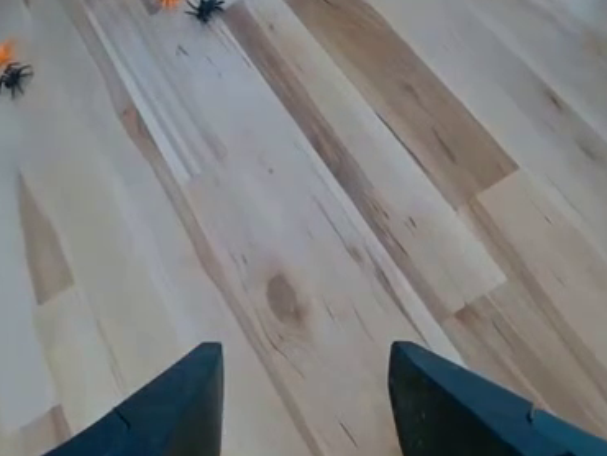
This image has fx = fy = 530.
- For a straight-on approach to the dark spider at [209, 4], what lateral and vertical repositioning does the gripper need first?
- Left 53 millimeters; up 105 millimeters.
- At what distance from the camera does the dark spider at [209, 4] appear?
- 404 millimeters.
